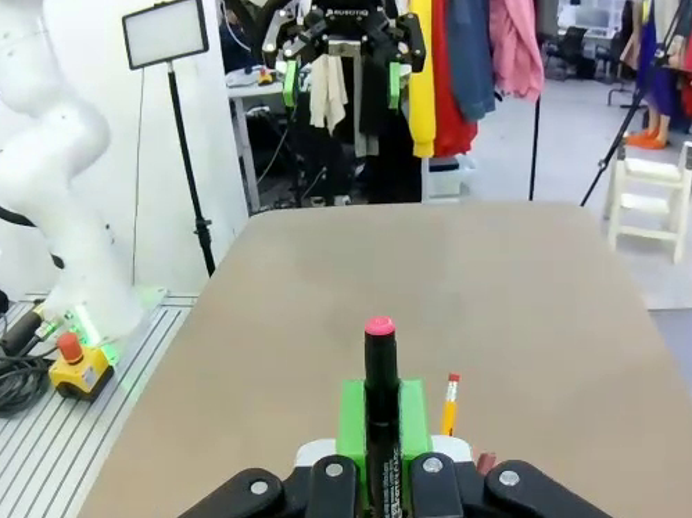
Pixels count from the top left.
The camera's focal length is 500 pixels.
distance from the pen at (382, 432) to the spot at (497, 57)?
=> 1.93 meters
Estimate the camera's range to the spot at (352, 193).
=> 3.23 meters
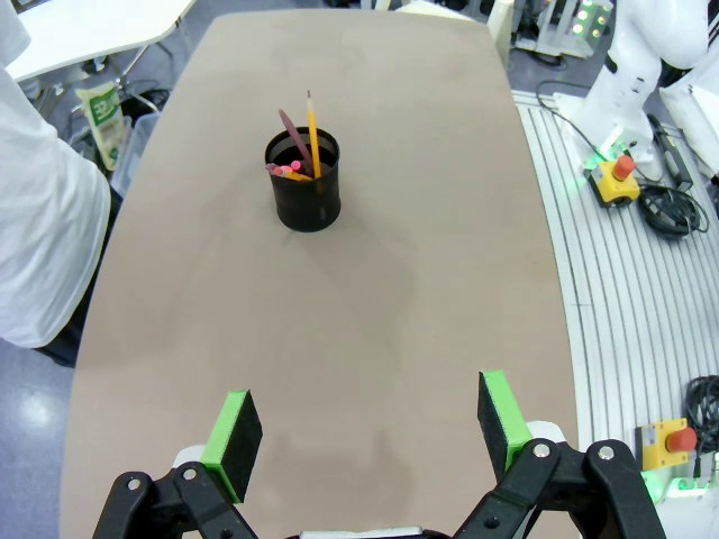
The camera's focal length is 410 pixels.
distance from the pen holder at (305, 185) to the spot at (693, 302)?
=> 0.76 meters
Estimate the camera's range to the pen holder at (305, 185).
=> 0.42 meters
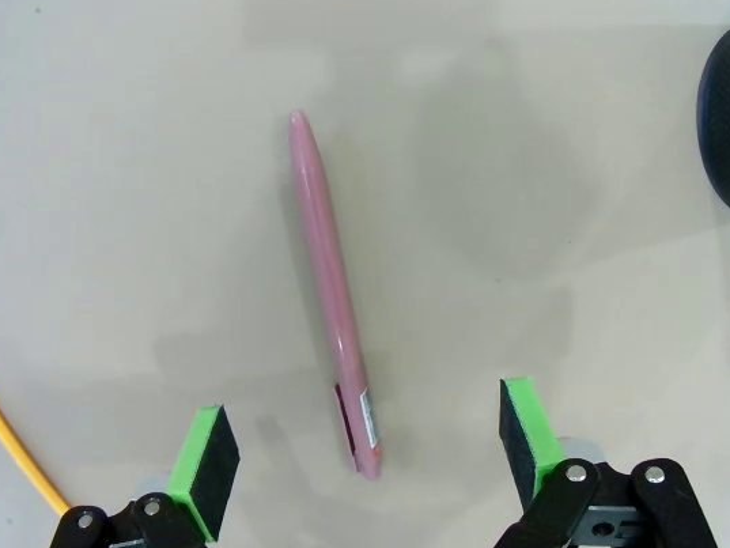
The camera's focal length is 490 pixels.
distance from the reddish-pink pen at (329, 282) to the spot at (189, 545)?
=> 0.10 meters
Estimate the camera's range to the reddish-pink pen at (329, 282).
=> 0.16 meters
